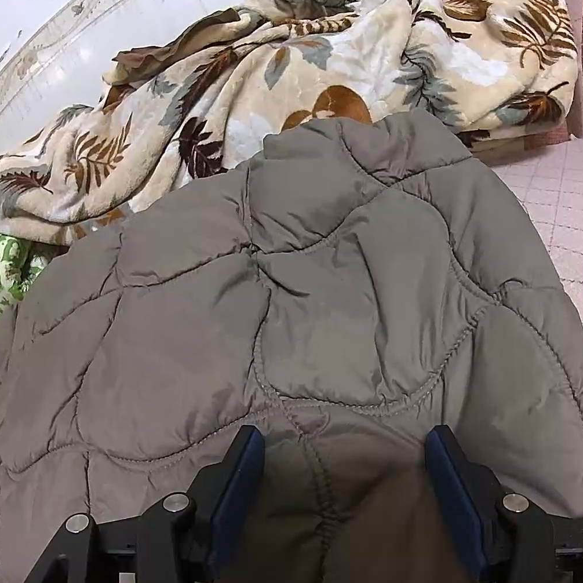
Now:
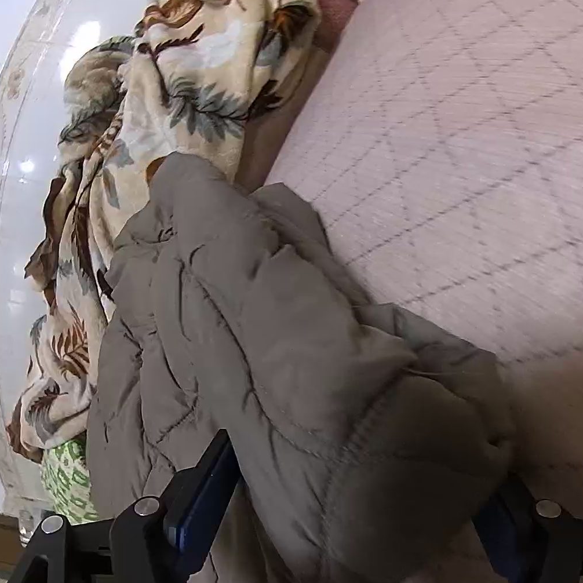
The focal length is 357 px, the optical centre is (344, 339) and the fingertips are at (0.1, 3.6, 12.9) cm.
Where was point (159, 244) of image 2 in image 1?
[372, 179]
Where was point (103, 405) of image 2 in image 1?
[132, 251]
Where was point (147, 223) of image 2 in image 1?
[374, 147]
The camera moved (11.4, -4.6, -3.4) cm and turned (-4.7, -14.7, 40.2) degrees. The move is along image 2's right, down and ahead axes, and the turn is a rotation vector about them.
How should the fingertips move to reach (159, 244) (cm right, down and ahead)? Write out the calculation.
Match in image 1: (372, 179)
Lens distortion: too large to triangulate
Depth ≈ 20.5 cm
Right of the camera ≈ -12.1 cm
Down from the camera ≈ -6.2 cm
Offset = (right, down, depth) − fingertips = (-12.1, -6.2, 20.5) − (0.1, 3.6, 12.9) = (-12.2, -9.8, 7.6) cm
Between the fingers? no
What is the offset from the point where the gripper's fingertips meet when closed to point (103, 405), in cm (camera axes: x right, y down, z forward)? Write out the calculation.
Match in image 1: (132, 251)
Lens distortion: too large to triangulate
Depth ≈ 24.4 cm
Right of the camera ≈ -20.0 cm
Down from the camera ≈ 5.5 cm
Offset = (right, down, depth) − fingertips = (-20.0, 5.5, 24.4) − (0.1, 3.6, 12.9) = (-20.1, 1.9, 11.5) cm
Between the fingers? no
